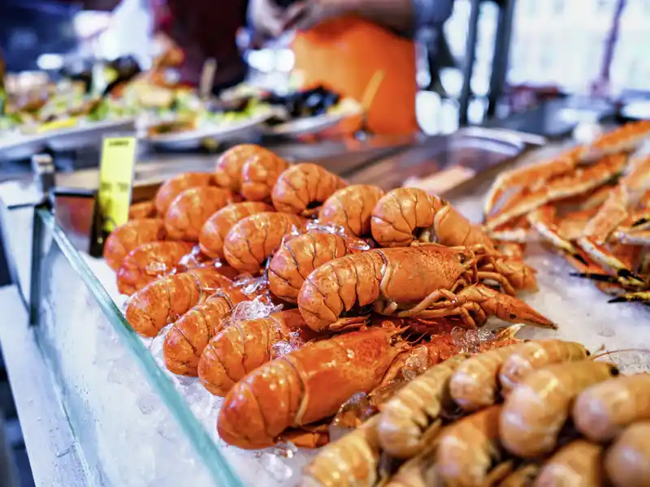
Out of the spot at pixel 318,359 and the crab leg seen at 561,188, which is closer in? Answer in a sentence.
The spot at pixel 318,359 is closest.
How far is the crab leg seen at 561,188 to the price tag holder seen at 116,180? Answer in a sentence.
It's about 53.6 cm.
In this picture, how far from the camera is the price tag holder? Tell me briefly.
Looks like 82.3 cm.
